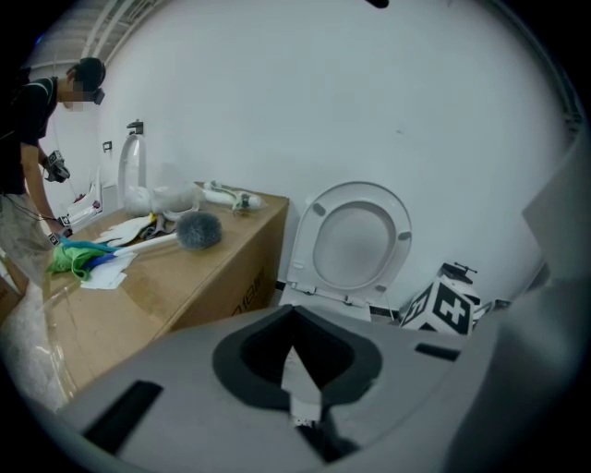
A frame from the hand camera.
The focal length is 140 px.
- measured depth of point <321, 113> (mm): 428
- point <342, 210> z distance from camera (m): 0.37
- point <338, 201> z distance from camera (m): 0.36
